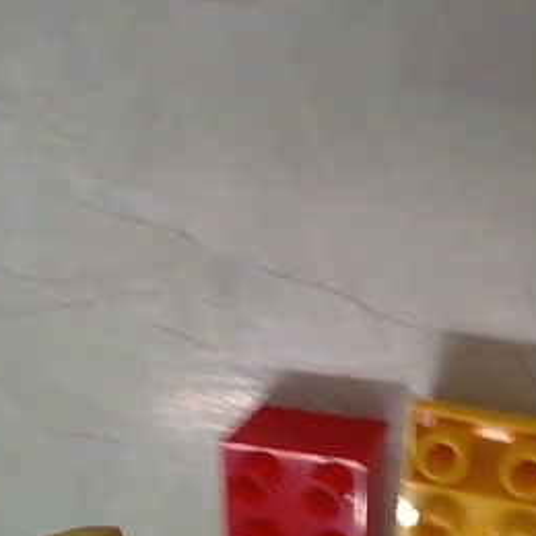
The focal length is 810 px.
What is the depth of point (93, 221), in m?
0.187
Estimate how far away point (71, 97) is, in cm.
18.1
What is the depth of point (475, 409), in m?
0.160
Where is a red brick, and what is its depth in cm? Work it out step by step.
Position in the image: (306, 526)
Endpoints: (227, 526), (379, 535)
Apparent span = √((379 - 227)² + (535 - 526)²) = 152 px
Real span ≈ 3.3 cm
Distance from the camera = focal length · real span / apparent span = 810 · 3.3 / 152 = 17.6 cm
